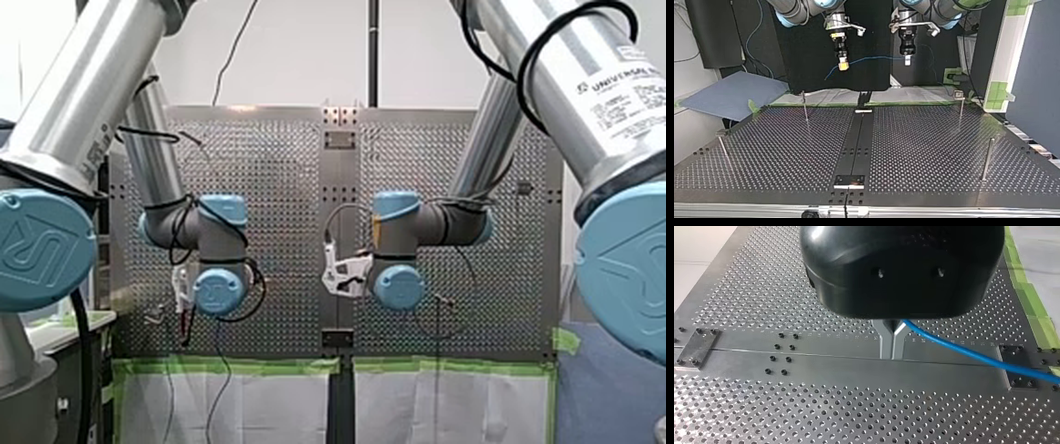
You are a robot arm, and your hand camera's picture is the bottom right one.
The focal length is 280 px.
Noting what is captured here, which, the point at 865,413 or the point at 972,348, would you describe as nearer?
the point at 865,413

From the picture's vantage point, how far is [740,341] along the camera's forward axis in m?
0.57

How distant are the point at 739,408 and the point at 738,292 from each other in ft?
1.04

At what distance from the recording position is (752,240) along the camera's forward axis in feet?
2.67

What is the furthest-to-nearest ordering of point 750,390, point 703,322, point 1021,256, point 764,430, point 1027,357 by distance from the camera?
1. point 1021,256
2. point 703,322
3. point 1027,357
4. point 750,390
5. point 764,430

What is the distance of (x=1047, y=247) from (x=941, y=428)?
2.289 feet

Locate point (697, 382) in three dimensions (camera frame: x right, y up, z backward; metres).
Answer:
(-0.314, -0.071, -0.504)

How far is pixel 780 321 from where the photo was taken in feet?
1.98

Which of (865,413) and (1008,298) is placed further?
(1008,298)

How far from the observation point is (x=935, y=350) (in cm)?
55.8

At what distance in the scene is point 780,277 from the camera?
703 millimetres

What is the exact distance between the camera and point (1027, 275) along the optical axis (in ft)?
2.37

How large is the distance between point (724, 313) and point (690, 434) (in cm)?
27.8

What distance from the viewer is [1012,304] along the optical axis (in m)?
0.65

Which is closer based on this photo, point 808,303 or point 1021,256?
point 808,303

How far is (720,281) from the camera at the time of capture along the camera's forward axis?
68.9 cm

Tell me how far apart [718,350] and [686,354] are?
57 millimetres

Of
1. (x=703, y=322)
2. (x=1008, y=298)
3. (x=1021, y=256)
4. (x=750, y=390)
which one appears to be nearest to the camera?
(x=750, y=390)

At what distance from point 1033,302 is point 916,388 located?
38.2cm

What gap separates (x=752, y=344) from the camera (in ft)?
1.84

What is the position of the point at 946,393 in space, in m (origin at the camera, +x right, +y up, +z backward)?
(0.137, -0.090, -0.497)

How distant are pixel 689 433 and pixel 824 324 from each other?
30.9 cm

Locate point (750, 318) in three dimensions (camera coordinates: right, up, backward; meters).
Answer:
(-0.262, 0.056, -0.610)
